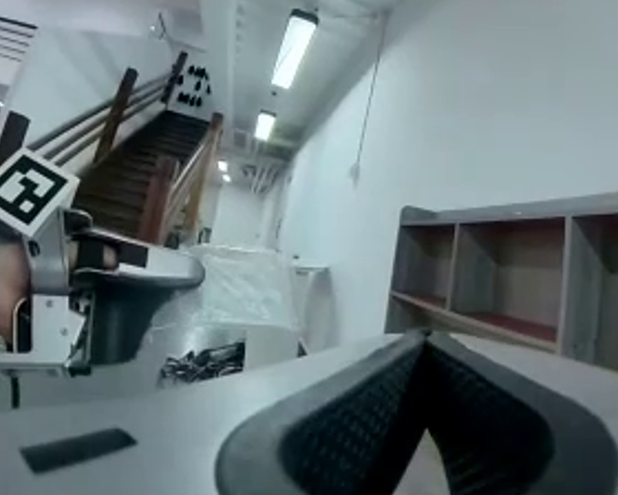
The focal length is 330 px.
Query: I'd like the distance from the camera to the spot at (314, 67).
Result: approx. 328.2 centimeters
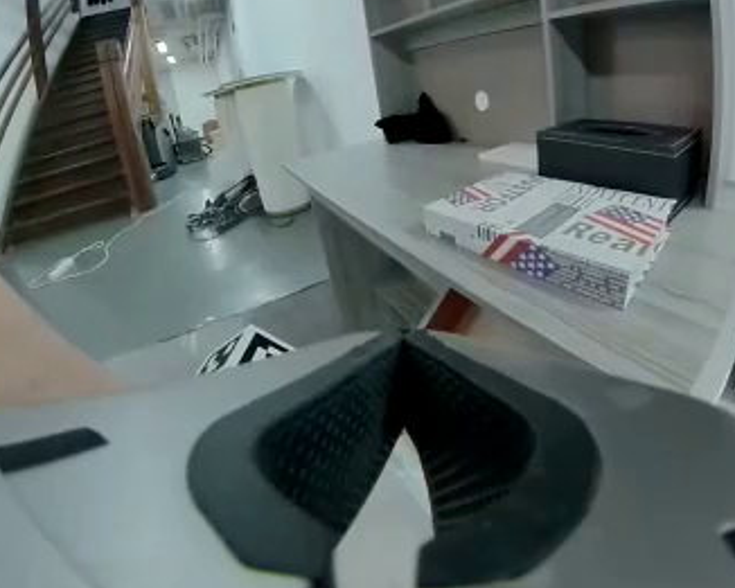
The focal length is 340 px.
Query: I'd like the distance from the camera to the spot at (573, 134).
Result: approx. 37.5 centimeters
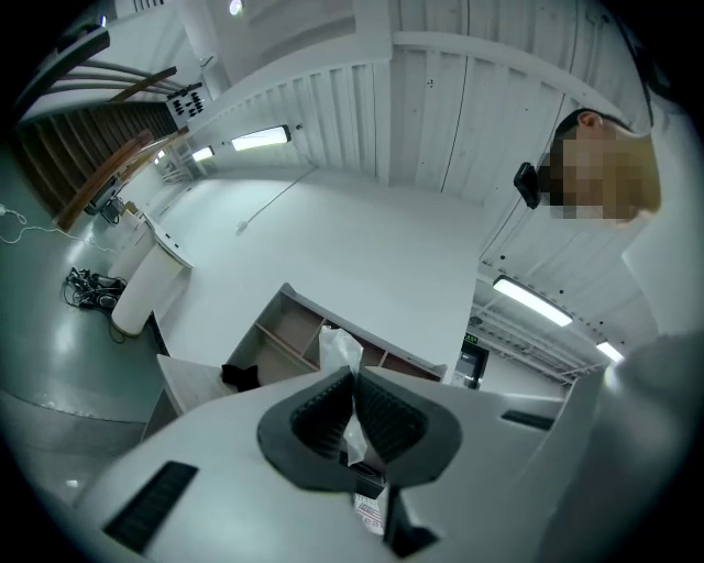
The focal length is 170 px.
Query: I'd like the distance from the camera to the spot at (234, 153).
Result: approx. 235.0 centimeters
